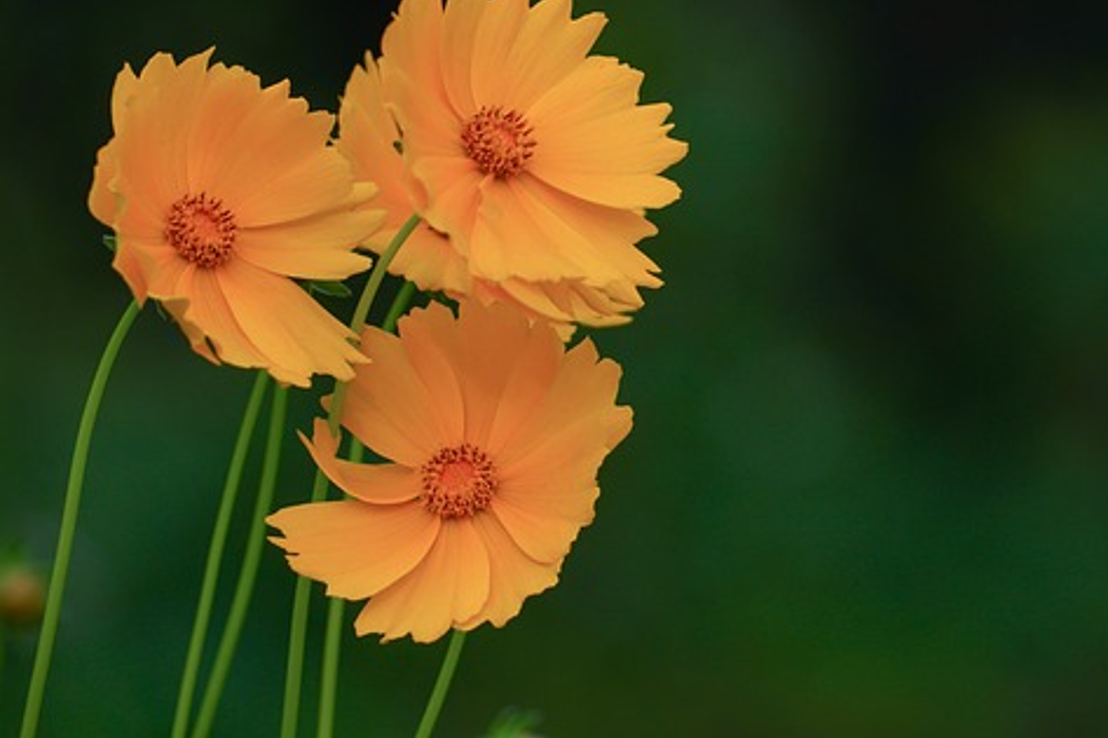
> How far away from the viewer does the flower petal at 354,544 sit?
~52.9cm
> The flower petal at 354,544 — real length?
~2.4cm
> What's the flower petal at 354,544's width?
~1.4cm
